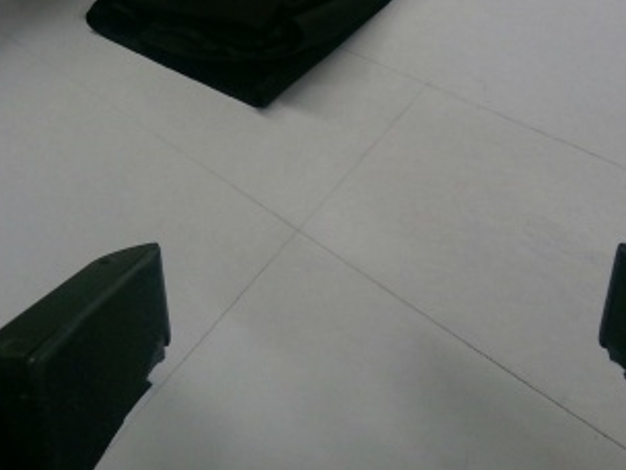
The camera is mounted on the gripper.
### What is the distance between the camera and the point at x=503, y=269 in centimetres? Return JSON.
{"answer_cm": 15.5}

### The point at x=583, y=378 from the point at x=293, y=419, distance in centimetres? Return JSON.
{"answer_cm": 9.2}

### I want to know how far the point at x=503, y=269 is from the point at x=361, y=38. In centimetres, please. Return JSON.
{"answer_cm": 14.0}

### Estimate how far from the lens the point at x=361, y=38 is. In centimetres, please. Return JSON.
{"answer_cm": 22.6}

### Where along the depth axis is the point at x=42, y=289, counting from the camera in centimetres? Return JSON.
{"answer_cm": 19.1}

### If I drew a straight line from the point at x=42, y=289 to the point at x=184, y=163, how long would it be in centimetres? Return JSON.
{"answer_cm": 7.8}

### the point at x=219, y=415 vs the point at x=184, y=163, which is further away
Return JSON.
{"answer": "point at x=184, y=163"}

